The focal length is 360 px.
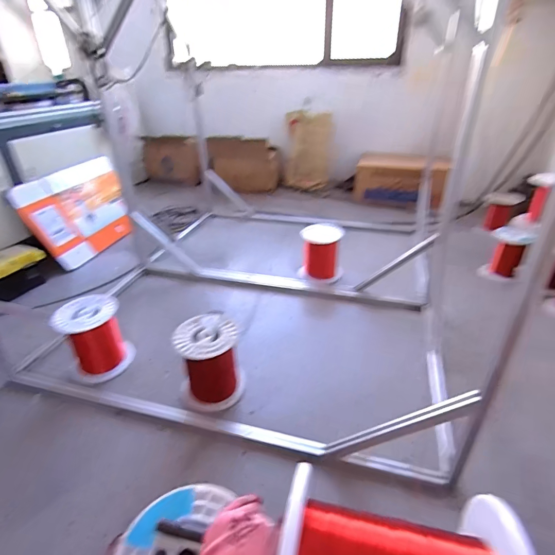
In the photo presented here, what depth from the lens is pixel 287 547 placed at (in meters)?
0.36

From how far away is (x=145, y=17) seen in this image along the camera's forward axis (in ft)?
4.66

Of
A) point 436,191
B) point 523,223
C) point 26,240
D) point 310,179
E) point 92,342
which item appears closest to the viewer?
point 92,342

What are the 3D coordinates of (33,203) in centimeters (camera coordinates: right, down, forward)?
(-127.9, -38.7, 186.9)

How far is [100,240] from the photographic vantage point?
6.718 ft

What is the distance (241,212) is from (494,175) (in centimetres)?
154.7

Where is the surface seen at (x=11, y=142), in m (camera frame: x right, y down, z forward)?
(-1.287, -0.650, 1.725)

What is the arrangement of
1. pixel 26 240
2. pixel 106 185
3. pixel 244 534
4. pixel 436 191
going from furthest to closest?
1. pixel 106 185
2. pixel 436 191
3. pixel 26 240
4. pixel 244 534

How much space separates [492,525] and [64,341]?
1441 mm

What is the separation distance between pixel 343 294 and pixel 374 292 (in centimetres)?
14.3

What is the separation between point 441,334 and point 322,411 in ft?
1.69

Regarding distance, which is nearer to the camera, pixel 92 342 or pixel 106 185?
pixel 92 342

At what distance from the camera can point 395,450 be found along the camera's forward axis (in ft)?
3.27

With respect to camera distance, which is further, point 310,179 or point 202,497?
point 310,179

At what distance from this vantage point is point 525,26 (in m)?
1.71

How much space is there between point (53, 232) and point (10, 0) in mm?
1184

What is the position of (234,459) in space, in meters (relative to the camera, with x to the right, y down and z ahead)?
(-0.121, 0.512, 1.006)

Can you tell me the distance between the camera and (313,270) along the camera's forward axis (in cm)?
171.9

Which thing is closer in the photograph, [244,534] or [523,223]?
[244,534]

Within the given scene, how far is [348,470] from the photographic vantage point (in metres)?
0.95

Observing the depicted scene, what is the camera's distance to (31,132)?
6.119 feet

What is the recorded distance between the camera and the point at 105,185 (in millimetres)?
2200

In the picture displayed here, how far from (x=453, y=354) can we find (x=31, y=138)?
2.19 meters
